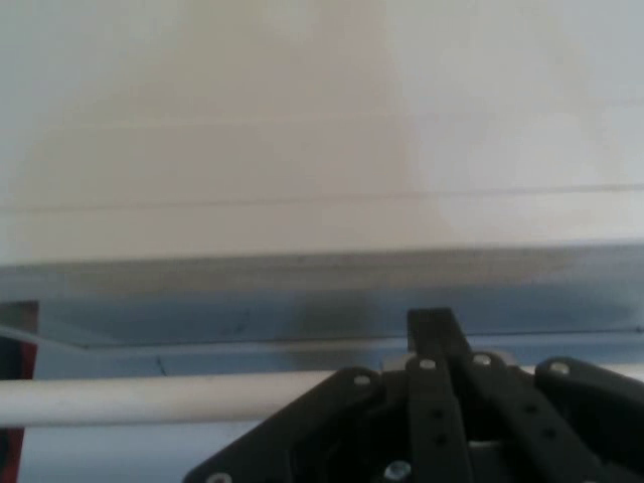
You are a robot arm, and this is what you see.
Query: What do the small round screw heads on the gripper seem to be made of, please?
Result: Metal, it seems.
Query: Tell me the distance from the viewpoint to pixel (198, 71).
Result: 242 mm.
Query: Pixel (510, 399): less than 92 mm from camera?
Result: No.
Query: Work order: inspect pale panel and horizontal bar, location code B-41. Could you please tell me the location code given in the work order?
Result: B-41
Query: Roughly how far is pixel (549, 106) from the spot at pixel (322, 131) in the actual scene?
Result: 86 mm.
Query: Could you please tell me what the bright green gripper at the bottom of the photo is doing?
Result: The gripper is black, not green.
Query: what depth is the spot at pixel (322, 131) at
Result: 232 mm.
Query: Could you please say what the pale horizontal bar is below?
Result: The large pale panel.
